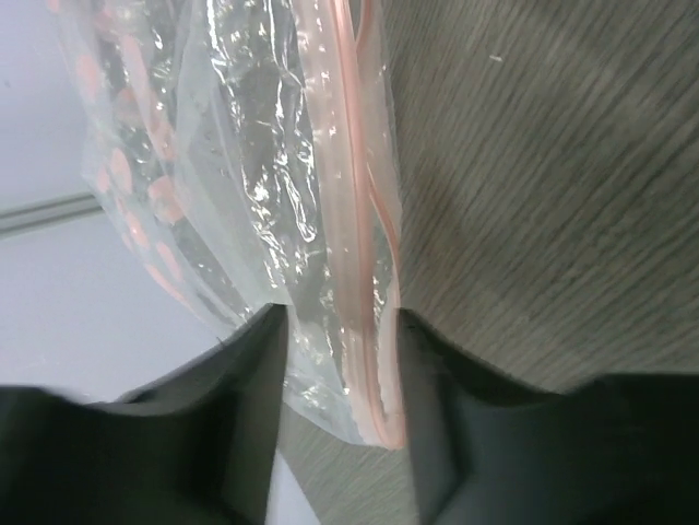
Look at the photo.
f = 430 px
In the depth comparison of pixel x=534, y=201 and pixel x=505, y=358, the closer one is pixel x=534, y=201.
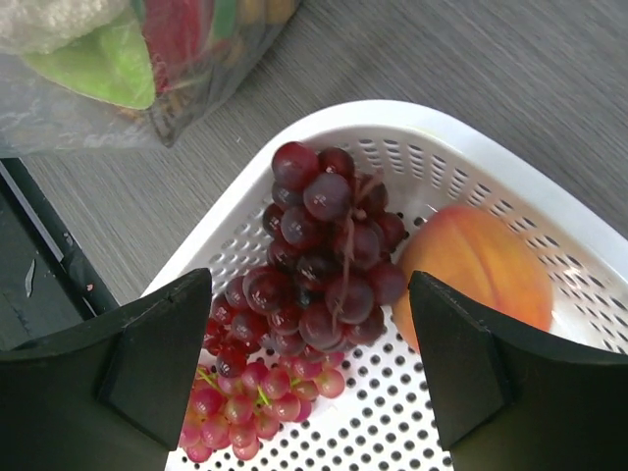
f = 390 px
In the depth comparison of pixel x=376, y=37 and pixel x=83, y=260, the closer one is pixel x=376, y=37.
